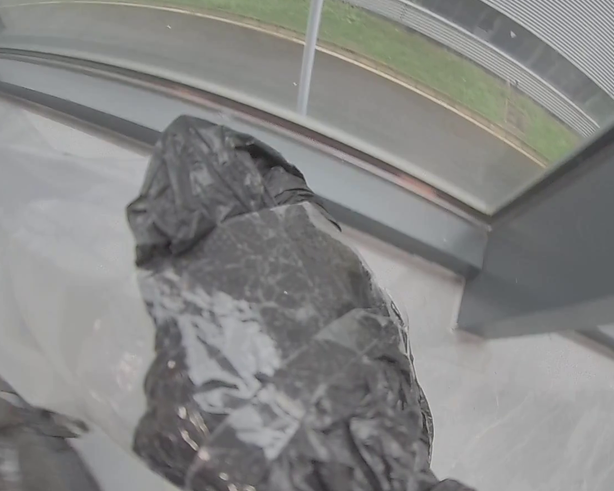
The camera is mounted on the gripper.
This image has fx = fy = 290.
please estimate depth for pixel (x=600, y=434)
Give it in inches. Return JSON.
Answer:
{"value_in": 11.9}
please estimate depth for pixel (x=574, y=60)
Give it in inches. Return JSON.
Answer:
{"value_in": 6.2}
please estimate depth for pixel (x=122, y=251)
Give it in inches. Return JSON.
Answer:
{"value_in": 14.4}
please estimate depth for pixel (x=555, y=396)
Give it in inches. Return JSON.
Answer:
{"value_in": 13.1}
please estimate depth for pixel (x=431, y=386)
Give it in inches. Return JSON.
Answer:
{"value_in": 13.2}
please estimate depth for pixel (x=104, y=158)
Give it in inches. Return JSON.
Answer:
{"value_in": 16.1}
